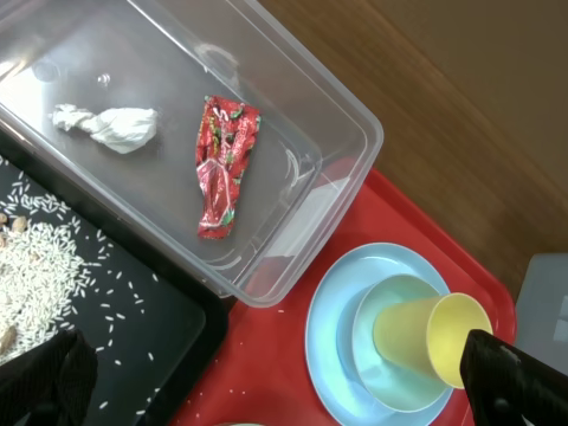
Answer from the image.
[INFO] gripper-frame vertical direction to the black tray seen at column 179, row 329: Down.
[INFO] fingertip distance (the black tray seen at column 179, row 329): 24.7 cm.
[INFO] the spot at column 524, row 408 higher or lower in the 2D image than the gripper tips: Lower.
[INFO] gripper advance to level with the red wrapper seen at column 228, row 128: 28.6 cm.
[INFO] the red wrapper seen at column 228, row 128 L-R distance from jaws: 4.7 cm to the left.
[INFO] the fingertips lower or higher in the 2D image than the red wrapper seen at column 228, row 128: Lower.
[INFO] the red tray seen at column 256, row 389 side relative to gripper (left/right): Left.
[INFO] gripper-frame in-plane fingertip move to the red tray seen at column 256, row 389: 2.0 cm to the left, 21.2 cm down.
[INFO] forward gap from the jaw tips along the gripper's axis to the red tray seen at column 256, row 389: 16.1 cm.
